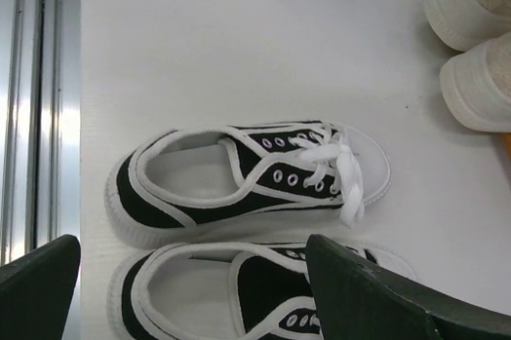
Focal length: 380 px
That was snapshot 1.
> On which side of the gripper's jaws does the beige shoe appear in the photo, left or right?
Right
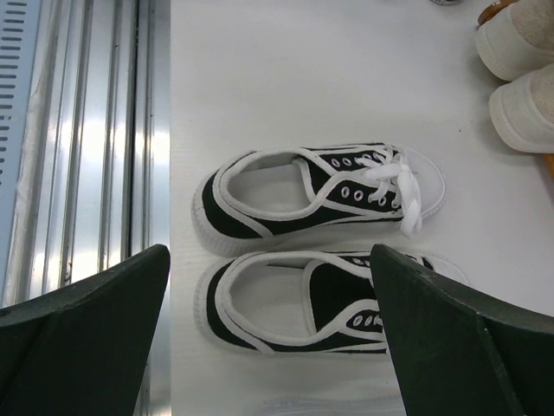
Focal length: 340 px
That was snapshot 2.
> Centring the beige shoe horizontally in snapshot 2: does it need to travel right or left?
Left
